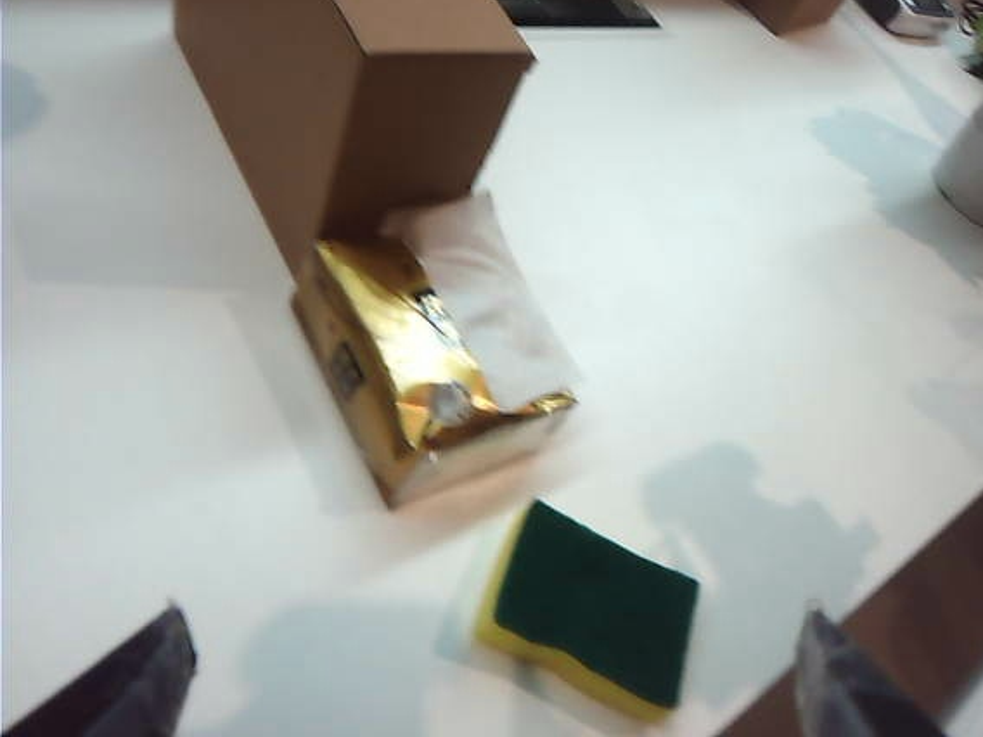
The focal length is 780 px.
I'm aiming for the sponge at x=587, y=608: left or right from here?
1: left
2: right
2
Going 45 cm along the direction the fingers point: short of the sponge at x=587, y=608 still?
1: No
2: Yes
1
